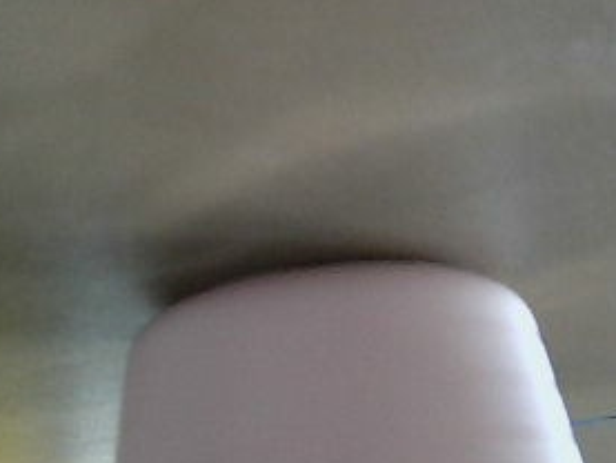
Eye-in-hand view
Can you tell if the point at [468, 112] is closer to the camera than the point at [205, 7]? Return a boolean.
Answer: false
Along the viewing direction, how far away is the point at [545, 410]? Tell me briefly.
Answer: Estimated at 12.7 cm.
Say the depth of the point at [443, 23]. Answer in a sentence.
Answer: The point at [443, 23] sits about 7.2 cm away.
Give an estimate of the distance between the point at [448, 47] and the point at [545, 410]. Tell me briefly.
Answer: Around 6.5 cm, point to point.
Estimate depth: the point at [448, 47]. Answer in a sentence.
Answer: The point at [448, 47] sits about 7.6 cm away.
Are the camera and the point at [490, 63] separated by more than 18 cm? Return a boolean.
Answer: false
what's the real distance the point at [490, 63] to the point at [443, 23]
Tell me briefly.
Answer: approx 0.8 cm
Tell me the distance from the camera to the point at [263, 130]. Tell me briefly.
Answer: Around 8.8 cm.
